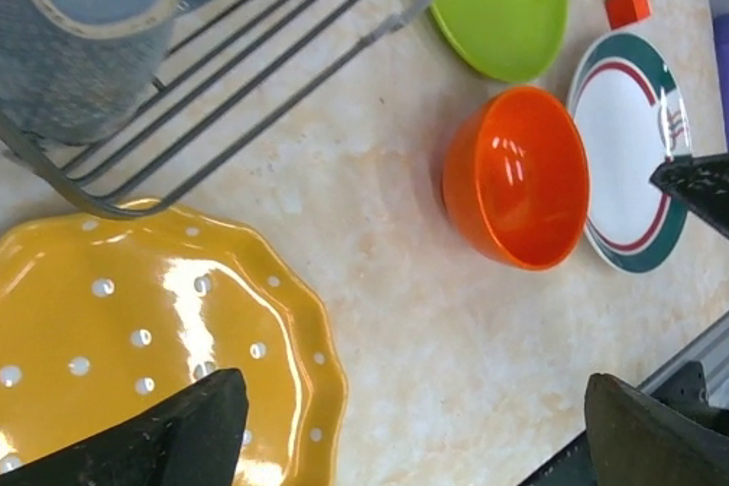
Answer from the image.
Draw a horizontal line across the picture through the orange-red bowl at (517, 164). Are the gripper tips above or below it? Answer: In the picture, the gripper tips are below the orange-red bowl at (517, 164).
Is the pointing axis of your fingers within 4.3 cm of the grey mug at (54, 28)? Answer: No
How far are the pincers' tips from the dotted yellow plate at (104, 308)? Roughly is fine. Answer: 18 cm in a straight line.
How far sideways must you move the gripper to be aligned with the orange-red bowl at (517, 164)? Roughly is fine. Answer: Roughly 7 cm right.
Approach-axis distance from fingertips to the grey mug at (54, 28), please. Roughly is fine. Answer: Approx. 8 cm.
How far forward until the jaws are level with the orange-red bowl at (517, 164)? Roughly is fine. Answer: 26 cm in the pointing direction.
